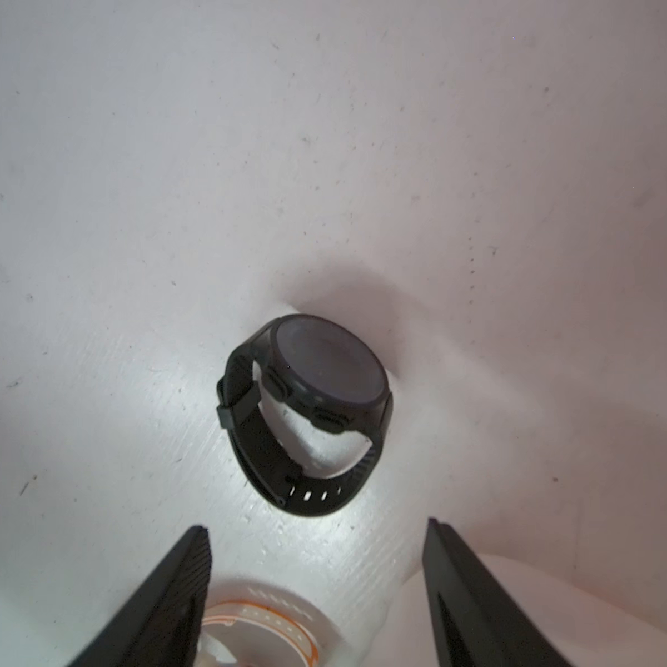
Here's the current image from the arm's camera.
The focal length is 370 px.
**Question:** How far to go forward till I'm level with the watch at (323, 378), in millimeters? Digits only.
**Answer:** 35

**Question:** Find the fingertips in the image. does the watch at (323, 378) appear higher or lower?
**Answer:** higher

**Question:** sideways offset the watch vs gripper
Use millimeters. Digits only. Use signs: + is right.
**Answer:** -1

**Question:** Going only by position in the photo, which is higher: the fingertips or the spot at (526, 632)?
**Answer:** the fingertips

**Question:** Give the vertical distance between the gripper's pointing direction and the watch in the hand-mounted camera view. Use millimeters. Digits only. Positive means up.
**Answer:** 25

